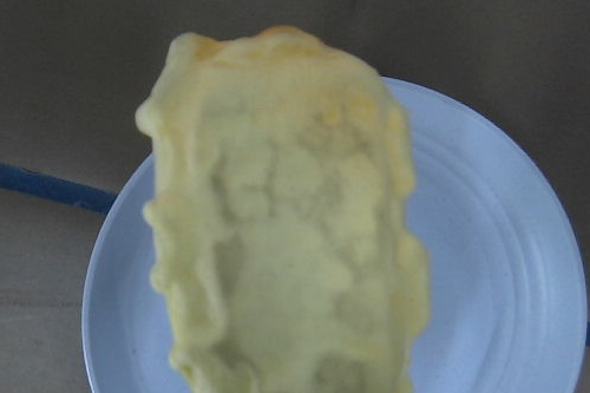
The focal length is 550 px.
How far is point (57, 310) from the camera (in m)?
0.24
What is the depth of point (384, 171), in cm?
12.4
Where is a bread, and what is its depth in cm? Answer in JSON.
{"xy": [286, 289], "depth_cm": 12.1}
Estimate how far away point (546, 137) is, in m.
0.23
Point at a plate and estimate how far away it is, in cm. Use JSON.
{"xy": [504, 312], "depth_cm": 23.8}
